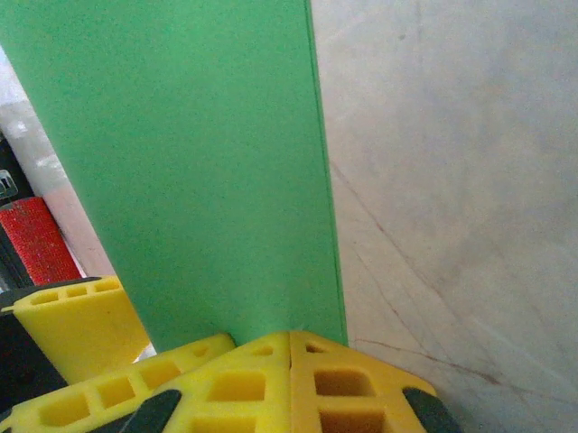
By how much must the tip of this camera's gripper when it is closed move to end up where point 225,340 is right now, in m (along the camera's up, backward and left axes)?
(-0.004, -0.020, 0.020)

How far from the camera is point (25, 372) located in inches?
5.50

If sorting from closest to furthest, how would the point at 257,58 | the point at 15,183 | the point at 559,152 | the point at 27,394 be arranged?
the point at 559,152, the point at 257,58, the point at 27,394, the point at 15,183

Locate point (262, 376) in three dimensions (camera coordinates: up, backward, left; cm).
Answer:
(-3.2, -7.0, 0.4)

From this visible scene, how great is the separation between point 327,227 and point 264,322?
4.2 cm

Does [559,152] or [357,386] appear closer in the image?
[559,152]

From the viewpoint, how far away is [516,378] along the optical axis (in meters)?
0.051

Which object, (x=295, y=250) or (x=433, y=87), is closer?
(x=433, y=87)

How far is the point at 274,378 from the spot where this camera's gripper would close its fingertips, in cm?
2.6

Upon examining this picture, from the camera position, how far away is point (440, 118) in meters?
0.044

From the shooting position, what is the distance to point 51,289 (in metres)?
0.152

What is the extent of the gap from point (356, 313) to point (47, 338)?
0.134m

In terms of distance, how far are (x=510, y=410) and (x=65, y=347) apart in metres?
0.158

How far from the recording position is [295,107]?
6.5 centimetres

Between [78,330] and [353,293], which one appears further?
[78,330]

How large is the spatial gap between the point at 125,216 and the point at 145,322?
46 mm

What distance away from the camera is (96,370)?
0.513 feet

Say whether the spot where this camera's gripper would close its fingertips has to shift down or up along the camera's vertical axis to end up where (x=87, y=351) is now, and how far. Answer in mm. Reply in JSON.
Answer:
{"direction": "down", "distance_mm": 23}

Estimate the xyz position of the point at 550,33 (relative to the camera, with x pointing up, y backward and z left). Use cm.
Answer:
(1.7, -3.3, -2.5)

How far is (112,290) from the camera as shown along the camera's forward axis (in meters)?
0.154

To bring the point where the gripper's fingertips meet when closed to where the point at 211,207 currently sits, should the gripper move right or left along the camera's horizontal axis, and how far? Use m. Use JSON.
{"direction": "left", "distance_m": 0.021}

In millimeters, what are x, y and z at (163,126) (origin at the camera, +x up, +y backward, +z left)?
(23, -89, 31)

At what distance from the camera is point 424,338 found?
0.061 m

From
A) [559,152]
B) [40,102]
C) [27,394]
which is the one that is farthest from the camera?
[27,394]

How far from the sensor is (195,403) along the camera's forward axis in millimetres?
59

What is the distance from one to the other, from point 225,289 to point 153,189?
3.6cm
